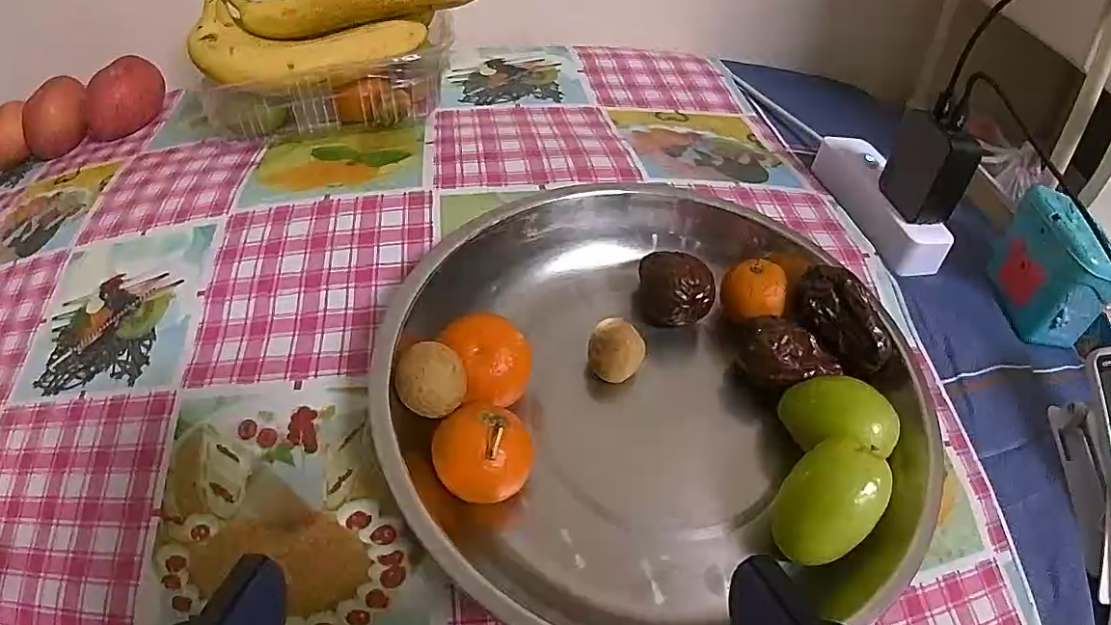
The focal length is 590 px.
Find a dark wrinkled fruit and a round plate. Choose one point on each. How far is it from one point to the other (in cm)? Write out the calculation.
Dark wrinkled fruit: at (675, 295), depth: about 25.3 cm
Round plate: at (610, 560), depth: about 20.7 cm
Gap in the image plane: about 11.1 cm
Depth gap = 25.3 - 20.7 = 4.6 cm
Straight-line distance = sqrt(gap in the image plane^2 + depth gap^2) = sqrt(11.1^2 + 4.6^2) = 12.0 cm
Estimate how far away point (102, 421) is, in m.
0.238
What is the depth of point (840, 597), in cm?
17.3
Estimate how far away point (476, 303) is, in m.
0.263
